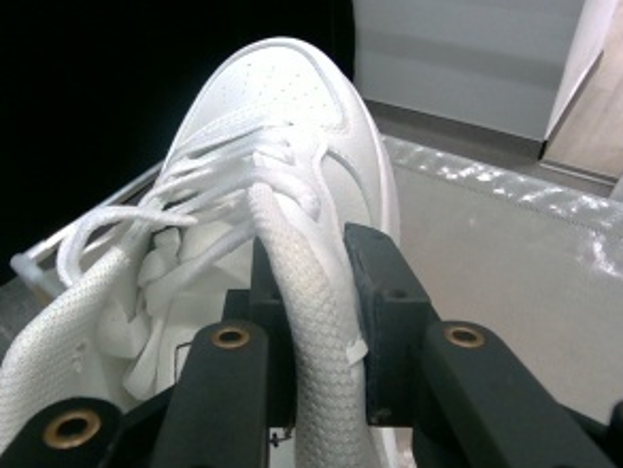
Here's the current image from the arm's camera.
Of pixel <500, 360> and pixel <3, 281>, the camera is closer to pixel <500, 360>.
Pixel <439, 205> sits 0.33m from the camera.
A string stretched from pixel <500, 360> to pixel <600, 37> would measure 2.27m.
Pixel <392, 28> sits 1.69m from the camera.
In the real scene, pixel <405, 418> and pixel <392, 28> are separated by 1.81m, point to point.
